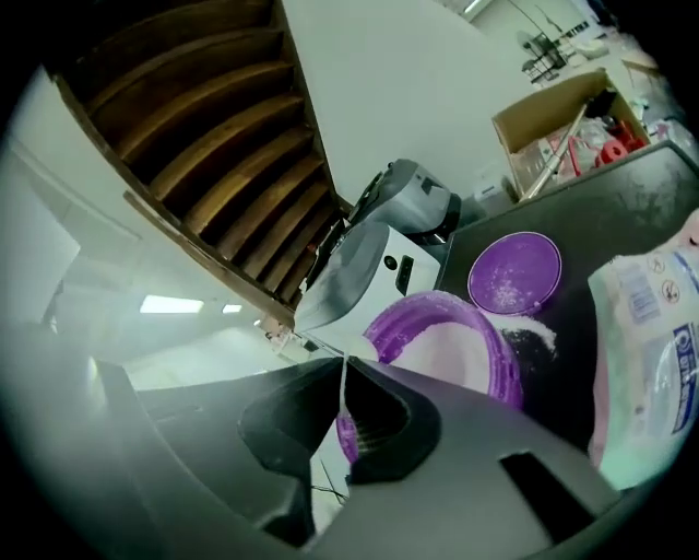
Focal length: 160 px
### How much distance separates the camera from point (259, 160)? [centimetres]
It's roughly 88.4 centimetres from the lens.

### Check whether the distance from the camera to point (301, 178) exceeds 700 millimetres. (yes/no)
yes

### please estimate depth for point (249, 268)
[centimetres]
Looks like 119.3 centimetres.

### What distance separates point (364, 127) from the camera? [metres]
The camera is 0.981 metres from point (364, 127).

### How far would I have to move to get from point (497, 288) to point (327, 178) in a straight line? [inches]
Close to 67.2 inches.

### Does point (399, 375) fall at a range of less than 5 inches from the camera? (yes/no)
yes

